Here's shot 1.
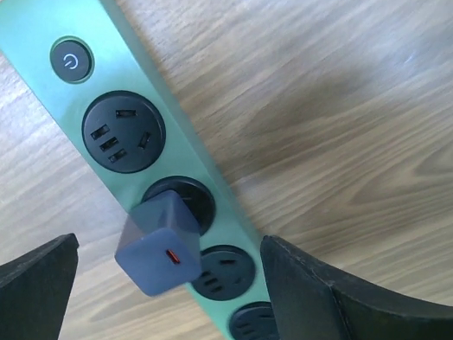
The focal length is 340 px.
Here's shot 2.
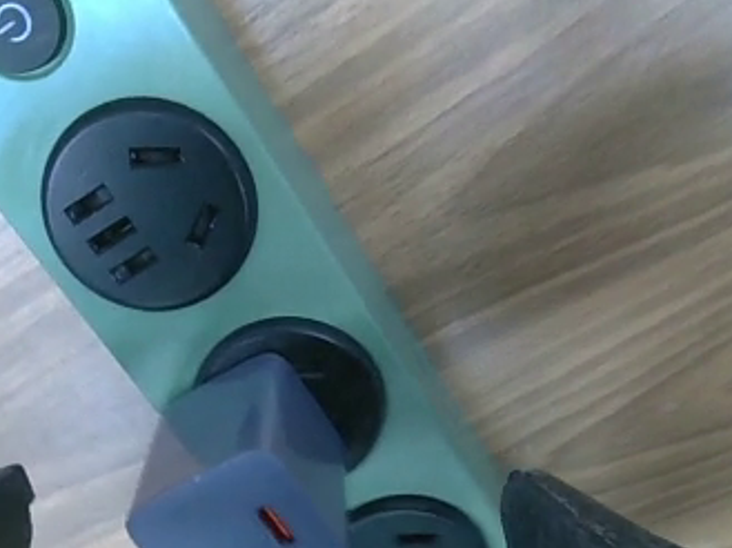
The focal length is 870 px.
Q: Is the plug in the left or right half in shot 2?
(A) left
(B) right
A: A
